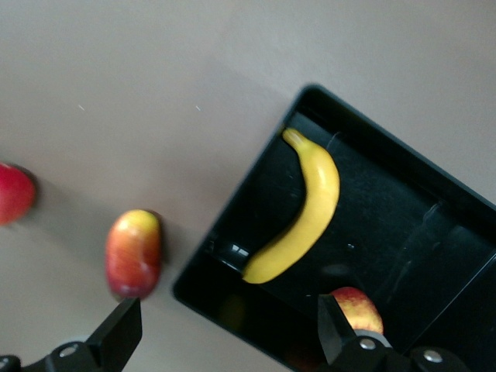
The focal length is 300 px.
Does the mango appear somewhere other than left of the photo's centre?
no
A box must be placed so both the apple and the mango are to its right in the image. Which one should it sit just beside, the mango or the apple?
the mango
